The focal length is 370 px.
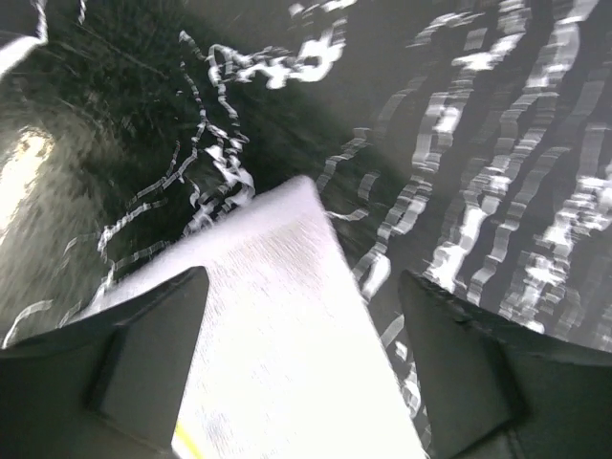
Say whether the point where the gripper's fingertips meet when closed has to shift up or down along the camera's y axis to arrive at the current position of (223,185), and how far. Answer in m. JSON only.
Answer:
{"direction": "up", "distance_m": 0.041}

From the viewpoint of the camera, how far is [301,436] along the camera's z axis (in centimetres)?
23.4

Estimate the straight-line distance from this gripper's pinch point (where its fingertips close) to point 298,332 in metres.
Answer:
0.074

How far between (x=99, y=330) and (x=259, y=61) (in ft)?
0.439

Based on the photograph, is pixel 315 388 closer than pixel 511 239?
Yes

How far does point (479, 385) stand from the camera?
0.274ft

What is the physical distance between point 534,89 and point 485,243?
0.351 ft

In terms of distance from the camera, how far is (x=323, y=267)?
206mm

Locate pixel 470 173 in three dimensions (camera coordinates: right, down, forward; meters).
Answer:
(0.106, -0.038, 0.240)

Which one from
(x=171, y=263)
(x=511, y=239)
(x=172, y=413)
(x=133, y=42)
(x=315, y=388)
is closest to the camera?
(x=172, y=413)

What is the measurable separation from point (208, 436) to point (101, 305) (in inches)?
3.84

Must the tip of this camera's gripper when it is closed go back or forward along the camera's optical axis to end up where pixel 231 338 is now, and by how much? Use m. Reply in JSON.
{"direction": "forward", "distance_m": 0.047}

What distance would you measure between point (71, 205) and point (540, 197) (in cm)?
29.8

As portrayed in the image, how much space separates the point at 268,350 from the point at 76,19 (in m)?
0.174

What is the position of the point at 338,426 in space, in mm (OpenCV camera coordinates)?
(20, 128, 245)

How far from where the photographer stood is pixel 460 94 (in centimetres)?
22.1

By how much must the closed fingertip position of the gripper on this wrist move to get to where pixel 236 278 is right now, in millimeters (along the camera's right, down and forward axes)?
(-34, 4, 39)

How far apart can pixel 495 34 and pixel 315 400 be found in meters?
0.248

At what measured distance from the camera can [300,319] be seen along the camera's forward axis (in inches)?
8.34

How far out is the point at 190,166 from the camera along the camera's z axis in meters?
0.167

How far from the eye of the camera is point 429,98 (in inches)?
8.36

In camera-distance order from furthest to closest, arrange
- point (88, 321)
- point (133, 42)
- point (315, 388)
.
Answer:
point (315, 388), point (133, 42), point (88, 321)

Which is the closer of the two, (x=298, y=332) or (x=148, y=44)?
(x=148, y=44)

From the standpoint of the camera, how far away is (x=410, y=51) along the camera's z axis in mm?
200

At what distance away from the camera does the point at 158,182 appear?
0.535 feet

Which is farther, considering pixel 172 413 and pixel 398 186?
pixel 398 186

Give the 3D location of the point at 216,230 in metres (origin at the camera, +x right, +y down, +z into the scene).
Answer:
(-0.044, -0.001, 0.179)
